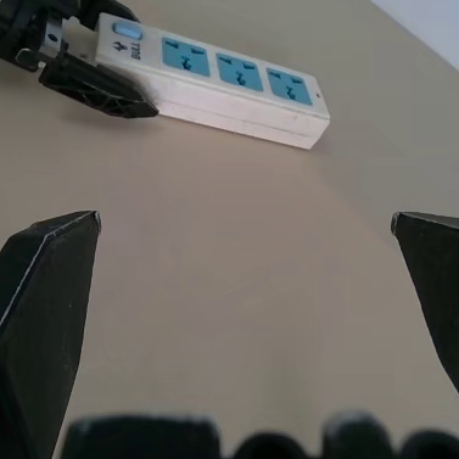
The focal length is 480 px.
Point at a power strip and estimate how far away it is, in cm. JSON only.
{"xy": [203, 83], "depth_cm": 33.4}
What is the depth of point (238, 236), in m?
0.30
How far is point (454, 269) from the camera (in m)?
0.08
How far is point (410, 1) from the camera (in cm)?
66.8
